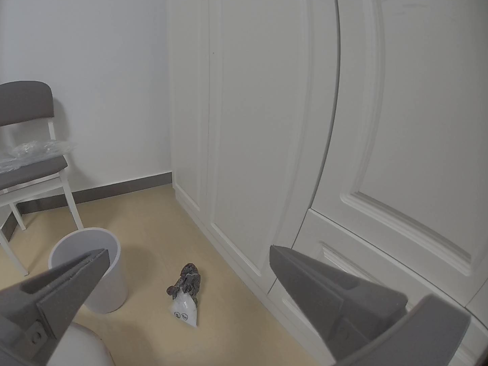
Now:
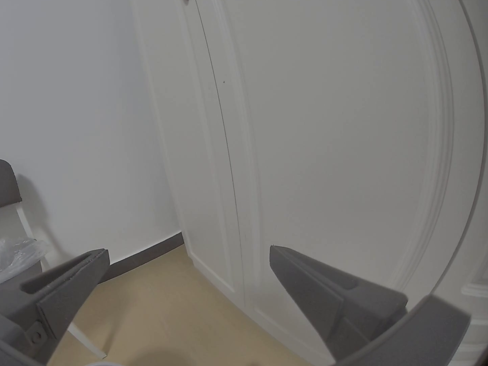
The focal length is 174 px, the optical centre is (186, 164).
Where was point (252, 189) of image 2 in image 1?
[218, 120]
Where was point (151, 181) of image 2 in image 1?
[156, 124]
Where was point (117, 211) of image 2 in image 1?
[126, 141]
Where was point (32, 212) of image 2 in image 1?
[59, 129]
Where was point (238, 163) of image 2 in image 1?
[213, 104]
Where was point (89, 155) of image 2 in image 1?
[113, 93]
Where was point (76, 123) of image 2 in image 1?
[108, 66]
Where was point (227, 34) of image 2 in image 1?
[220, 26]
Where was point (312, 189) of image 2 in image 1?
[245, 117]
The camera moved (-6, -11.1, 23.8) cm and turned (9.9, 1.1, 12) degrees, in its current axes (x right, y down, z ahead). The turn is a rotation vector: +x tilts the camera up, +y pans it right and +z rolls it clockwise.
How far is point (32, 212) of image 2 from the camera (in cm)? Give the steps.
Same point in image 1: (59, 129)
Lens distortion: too large to triangulate
Depth by eye ≈ 62.9 cm
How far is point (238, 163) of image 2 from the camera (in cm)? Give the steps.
Same point in image 1: (213, 104)
Lens distortion: small
Corrected for the turn = (213, 104) rotated by (-9.9, -1.1, -12) degrees = (199, 132)
Shift in x = 199 − 238 = -39 px
Pixels from centre = 199 − 186 = 13 px
Depth = (focal length × move right − pixels from centre × move ahead) ÷ shift = (174 × (-6) − 13 × 23.8) ÷ (-39) = (-1044 − 309.4) ÷ (-39) = -1353.4 ÷ (-39) = 34.7 cm
